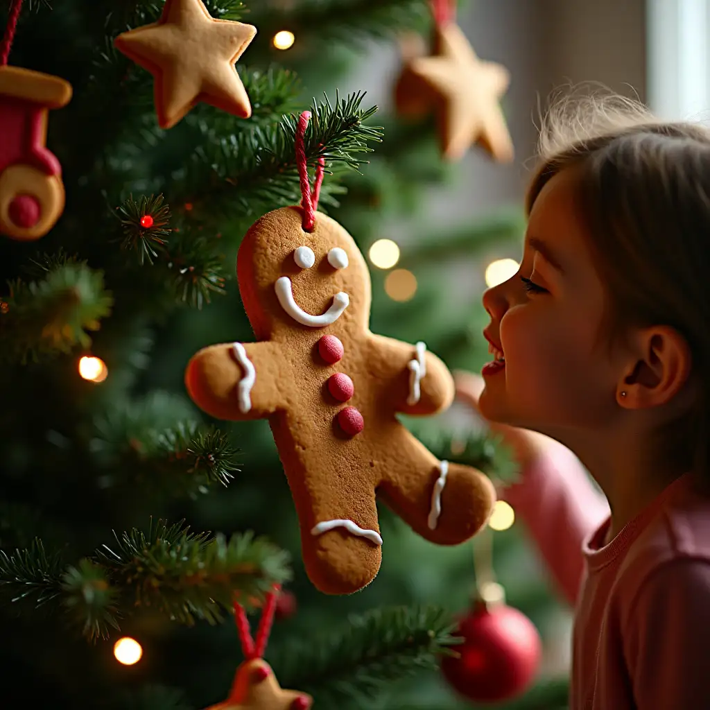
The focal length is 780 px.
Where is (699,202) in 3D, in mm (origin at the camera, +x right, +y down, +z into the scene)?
(245, -108, 557)

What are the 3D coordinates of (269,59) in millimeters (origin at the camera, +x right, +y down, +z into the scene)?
(-87, -299, 790)

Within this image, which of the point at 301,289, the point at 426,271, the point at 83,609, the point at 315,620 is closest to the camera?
the point at 83,609

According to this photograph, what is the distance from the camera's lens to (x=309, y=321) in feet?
1.70

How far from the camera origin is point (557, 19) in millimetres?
1483

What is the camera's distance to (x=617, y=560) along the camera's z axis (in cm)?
62

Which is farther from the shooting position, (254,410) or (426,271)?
(426,271)

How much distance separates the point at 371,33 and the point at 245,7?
9.6 inches

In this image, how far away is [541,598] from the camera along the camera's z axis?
1055mm

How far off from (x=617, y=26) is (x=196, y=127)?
37.0 inches

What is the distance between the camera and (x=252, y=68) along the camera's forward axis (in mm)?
729

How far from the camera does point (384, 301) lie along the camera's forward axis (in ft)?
3.10

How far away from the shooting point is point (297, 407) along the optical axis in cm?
51

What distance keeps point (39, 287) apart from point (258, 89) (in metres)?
0.21

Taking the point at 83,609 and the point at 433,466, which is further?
the point at 433,466

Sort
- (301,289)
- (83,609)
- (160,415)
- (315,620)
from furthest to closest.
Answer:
(315,620)
(160,415)
(301,289)
(83,609)

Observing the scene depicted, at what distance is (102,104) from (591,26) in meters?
1.10

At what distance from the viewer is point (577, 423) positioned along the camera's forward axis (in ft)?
1.96

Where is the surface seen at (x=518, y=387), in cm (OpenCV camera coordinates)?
(12, 2, 59)

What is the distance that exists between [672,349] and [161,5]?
43 cm

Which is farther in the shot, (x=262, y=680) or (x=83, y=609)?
(x=262, y=680)

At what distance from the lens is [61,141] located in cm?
63

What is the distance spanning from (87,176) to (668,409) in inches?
19.2
